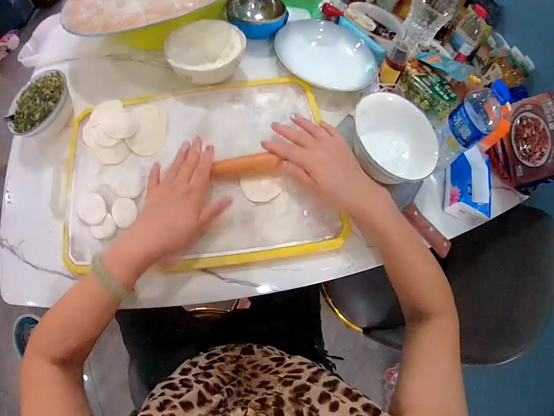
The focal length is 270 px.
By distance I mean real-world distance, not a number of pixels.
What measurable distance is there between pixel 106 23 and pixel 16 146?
13.15 inches

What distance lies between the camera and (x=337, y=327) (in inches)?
40.05

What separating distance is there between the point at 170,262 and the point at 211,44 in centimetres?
37.1

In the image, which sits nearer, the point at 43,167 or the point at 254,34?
the point at 43,167

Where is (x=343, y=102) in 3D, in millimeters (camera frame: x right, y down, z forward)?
(132, -189, 462)

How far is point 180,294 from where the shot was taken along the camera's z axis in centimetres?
34.7

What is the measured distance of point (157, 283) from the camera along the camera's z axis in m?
0.338

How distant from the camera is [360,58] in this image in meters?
0.454

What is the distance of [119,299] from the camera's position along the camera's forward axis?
261 millimetres

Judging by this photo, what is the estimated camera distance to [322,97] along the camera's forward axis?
0.445 meters

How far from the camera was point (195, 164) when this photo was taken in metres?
0.344

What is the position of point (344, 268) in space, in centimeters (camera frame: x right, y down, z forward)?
(10.4, 9.0, 38.7)

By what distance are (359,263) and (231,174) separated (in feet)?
0.766

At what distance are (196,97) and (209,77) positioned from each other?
0.047m

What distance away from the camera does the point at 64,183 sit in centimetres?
33.6

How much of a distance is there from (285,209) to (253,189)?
5.3cm

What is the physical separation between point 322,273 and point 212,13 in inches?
19.99

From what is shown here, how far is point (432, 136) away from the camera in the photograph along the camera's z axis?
41.5 centimetres

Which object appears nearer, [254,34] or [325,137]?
[325,137]

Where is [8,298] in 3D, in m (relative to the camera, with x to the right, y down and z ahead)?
(-0.463, 0.184, 0.277)
